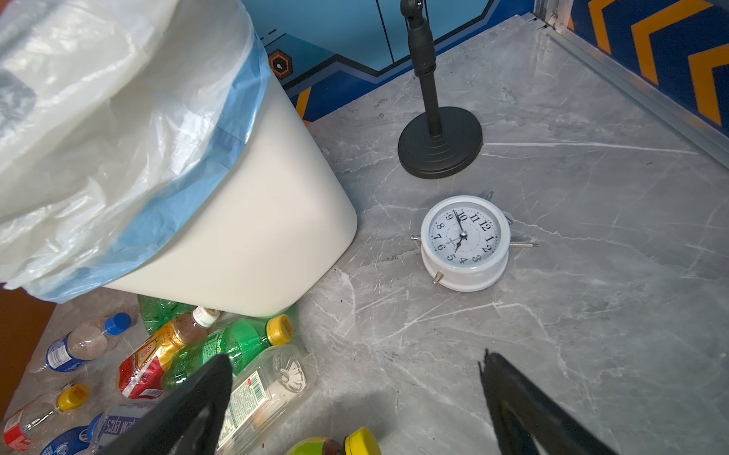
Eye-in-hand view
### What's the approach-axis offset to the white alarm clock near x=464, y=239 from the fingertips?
15.7 centimeters.

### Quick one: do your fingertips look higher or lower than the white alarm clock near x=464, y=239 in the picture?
Lower.

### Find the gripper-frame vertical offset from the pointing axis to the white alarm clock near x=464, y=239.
Down by 4.3 centimeters.

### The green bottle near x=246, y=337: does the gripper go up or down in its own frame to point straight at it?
Down.

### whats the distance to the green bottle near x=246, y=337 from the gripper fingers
24.5 centimeters.

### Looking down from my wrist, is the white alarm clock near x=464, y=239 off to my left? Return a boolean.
False

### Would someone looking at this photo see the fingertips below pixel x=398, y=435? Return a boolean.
False.

